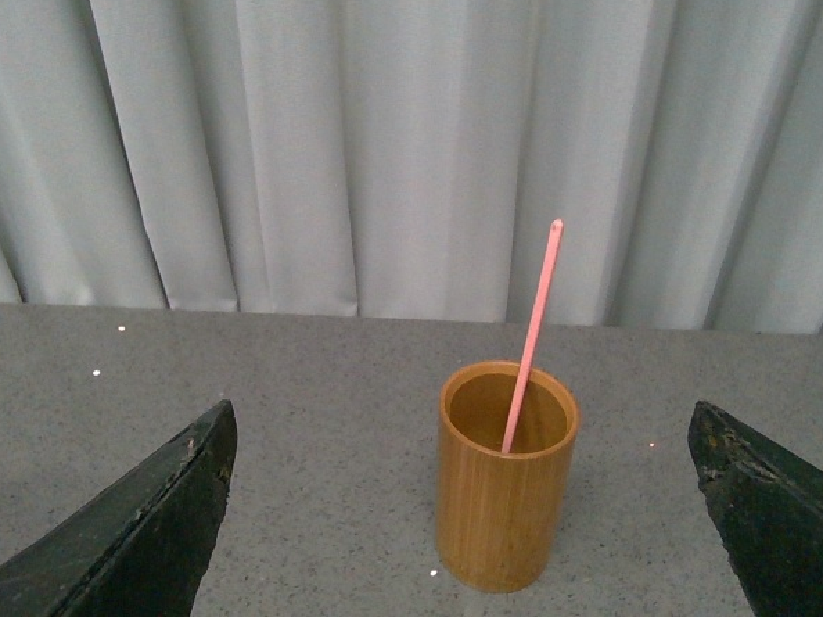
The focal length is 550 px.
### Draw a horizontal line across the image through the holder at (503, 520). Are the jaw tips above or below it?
above

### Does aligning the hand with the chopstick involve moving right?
yes

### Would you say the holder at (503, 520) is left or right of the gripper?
right

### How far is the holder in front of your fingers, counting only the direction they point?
roughly 13.5 centimeters

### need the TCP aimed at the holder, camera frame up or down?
down

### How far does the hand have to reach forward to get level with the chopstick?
roughly 20.9 centimeters

